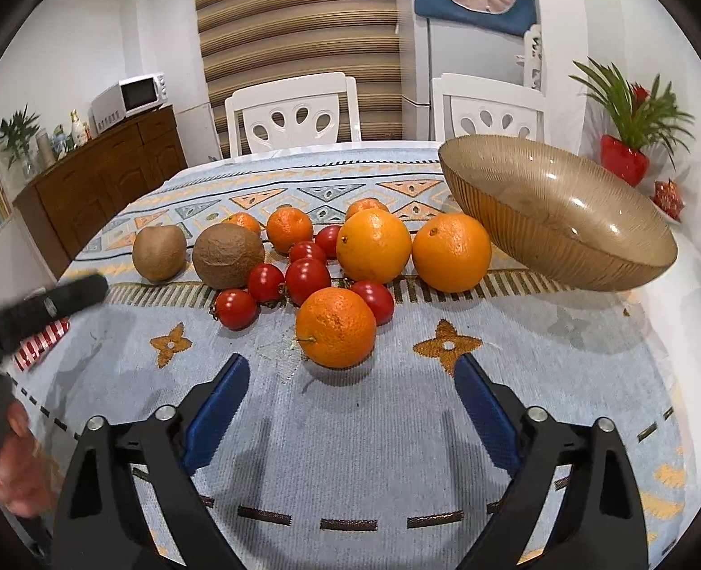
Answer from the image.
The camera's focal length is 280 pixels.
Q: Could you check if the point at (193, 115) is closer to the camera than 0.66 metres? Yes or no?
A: No.
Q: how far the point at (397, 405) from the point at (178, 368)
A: 0.147 metres.
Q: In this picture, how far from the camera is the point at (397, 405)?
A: 0.140 metres.
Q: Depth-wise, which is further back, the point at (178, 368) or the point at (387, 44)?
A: The point at (387, 44).
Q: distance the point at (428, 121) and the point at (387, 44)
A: 0.782 metres.
